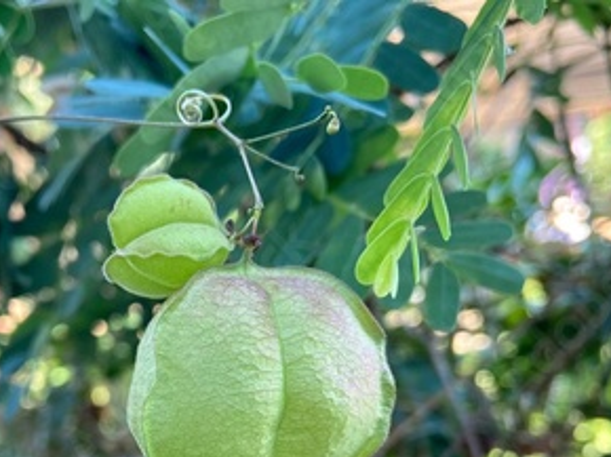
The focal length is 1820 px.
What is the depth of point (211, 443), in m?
0.21
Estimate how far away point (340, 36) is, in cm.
27.2
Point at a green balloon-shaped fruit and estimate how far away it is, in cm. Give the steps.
Position in the image: (258, 388)
Edge pixels: (144, 451), (378, 325)
Size in the image = √((378 − 144)² + (451 − 325)²) = 266 px
Real size ≈ 3.0 cm
Depth = focal length × real size ÷ size in the image = 1820 × 3.0 ÷ 266 = 20.5 cm
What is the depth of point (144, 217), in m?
0.22
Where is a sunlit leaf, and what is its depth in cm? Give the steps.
Position in the image: (230, 32)
Edge pixels: (184, 49), (285, 13)
Size in the image = √((285 − 184)² + (49 − 13)²) = 107 px
Real size ≈ 1.5 cm
Depth = focal length × real size ÷ size in the image = 1820 × 1.5 ÷ 107 = 25.5 cm
